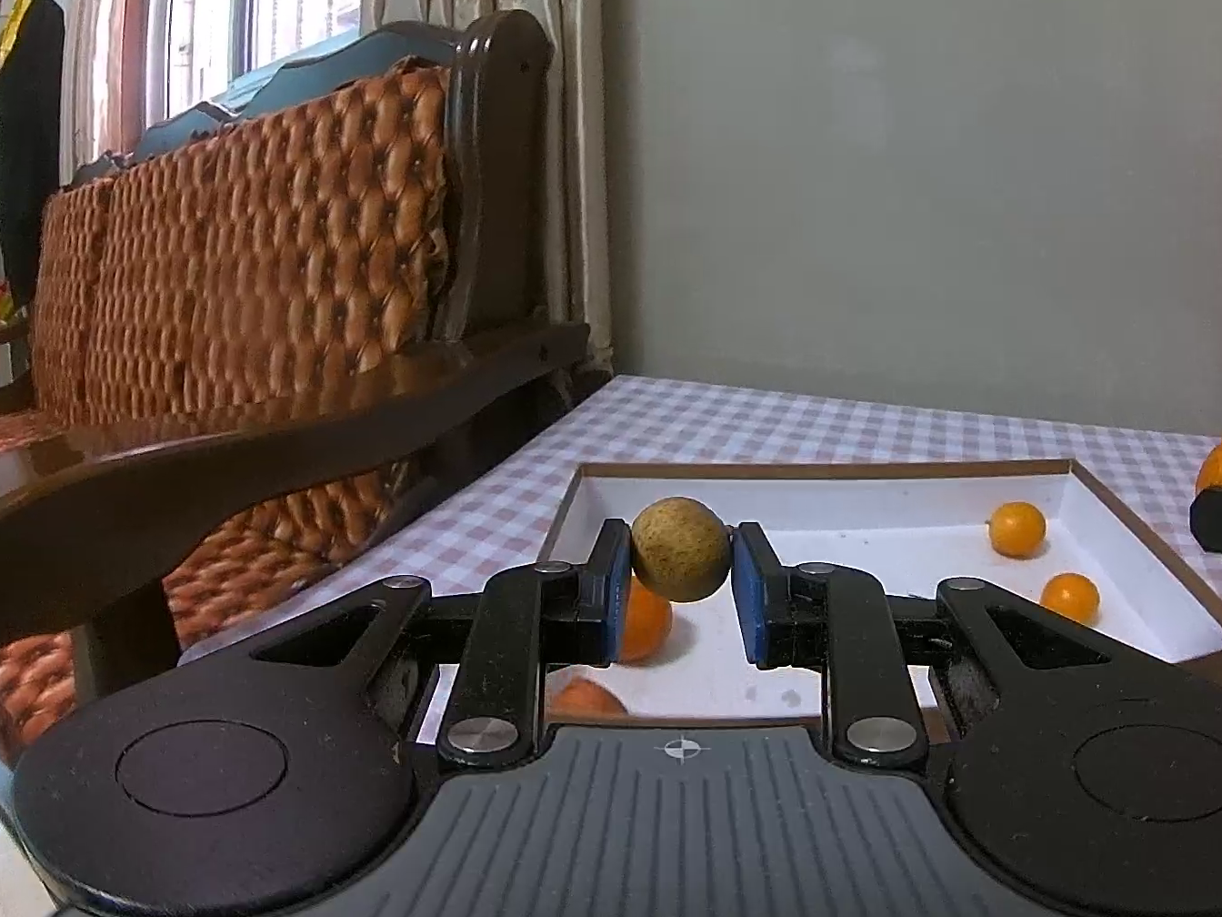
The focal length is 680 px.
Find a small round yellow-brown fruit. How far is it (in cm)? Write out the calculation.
Pixel: (680, 540)
Endpoints: (681, 498), (681, 601)
Size in the image = 601 - 498 = 103 px
Physical size ≈ 2.1 cm
Distance from the camera = focal length × physical size / size in the image = 680 × 2.1 / 103 = 13.9 cm
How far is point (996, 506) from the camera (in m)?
0.399
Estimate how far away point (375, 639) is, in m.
0.076
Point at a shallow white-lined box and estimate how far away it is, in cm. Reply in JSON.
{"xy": [907, 524], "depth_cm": 40.4}
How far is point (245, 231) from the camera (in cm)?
71.1
